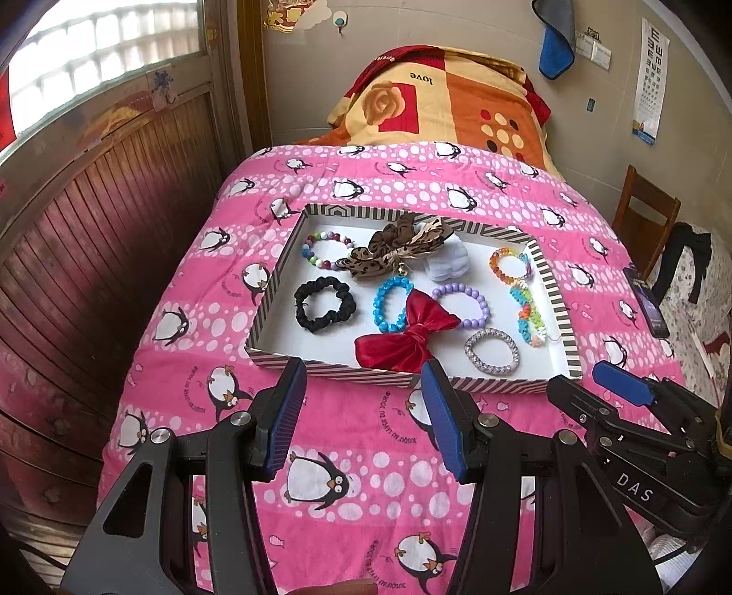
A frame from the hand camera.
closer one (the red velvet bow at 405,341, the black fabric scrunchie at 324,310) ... The red velvet bow.
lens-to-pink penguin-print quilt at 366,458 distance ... 21 centimeters.
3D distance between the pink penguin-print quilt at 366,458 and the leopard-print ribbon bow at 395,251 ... 23 centimeters.
